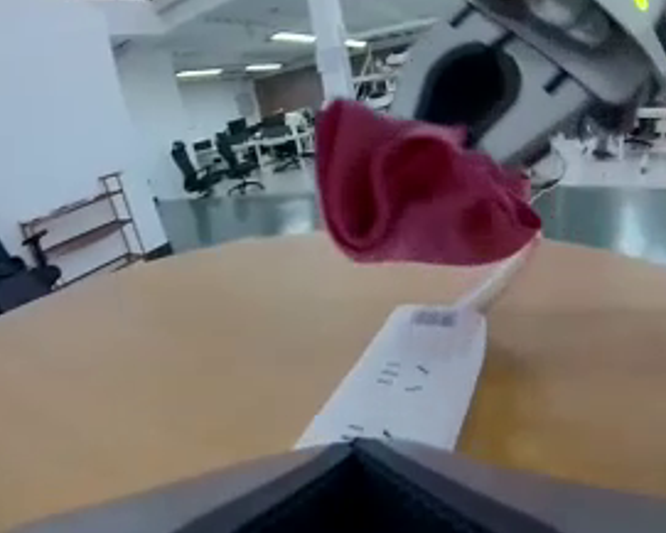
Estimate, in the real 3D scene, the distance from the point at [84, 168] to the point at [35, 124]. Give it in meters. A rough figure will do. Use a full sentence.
Between the point at [84, 168] and the point at [35, 124], the distance is 0.5 metres.
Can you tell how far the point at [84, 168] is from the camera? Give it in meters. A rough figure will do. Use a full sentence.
Measured from the camera, the point at [84, 168] is 2.4 metres away.
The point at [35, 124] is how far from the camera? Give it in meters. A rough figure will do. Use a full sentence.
In camera coordinates, the point at [35, 124] has a depth of 2.1 metres.
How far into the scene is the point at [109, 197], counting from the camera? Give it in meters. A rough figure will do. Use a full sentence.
Along the camera's viewing axis, the point at [109, 197] is 2.6 metres out.
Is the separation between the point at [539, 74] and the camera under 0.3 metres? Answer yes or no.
Yes.
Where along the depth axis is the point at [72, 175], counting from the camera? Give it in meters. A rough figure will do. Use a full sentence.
The point at [72, 175] appears at a camera distance of 2.4 metres.
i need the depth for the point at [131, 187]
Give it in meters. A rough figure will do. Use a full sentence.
The point at [131, 187] is at a depth of 2.8 metres.
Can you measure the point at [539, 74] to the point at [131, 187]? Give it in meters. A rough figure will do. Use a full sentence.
The segment joining the point at [539, 74] and the point at [131, 187] has a length of 3.2 metres.
